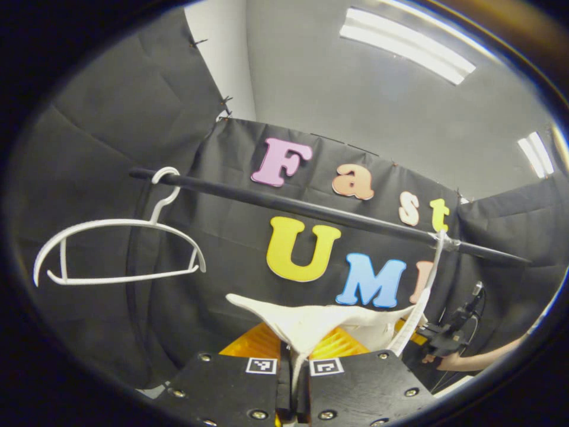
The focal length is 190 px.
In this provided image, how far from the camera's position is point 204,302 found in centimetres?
74.4

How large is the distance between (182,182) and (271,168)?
873 mm

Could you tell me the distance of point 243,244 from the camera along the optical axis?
34.40 inches

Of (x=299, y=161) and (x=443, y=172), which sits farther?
(x=443, y=172)

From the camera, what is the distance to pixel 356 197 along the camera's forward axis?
1021 millimetres

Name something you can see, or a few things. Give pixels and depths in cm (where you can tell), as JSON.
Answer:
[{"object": "black rail", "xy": [299, 207], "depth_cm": 20.6}, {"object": "bare white hanger", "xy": [117, 249]}]

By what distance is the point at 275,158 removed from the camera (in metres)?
1.06

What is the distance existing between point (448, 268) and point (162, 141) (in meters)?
1.91

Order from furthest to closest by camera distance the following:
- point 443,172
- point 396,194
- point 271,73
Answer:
point 443,172 > point 271,73 > point 396,194

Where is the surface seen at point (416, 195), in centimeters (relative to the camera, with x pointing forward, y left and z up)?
(106.8, -90.9, 14.6)

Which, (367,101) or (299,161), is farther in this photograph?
(367,101)

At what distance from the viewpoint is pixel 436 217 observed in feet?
3.36

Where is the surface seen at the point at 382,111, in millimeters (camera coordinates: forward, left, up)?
(1835, -1213, 1485)

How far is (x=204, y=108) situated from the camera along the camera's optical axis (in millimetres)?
877

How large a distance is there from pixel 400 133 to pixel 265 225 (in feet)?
8.17

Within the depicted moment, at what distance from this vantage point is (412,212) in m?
1.02

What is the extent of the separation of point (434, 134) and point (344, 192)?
6.994ft

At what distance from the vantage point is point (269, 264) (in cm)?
86.0
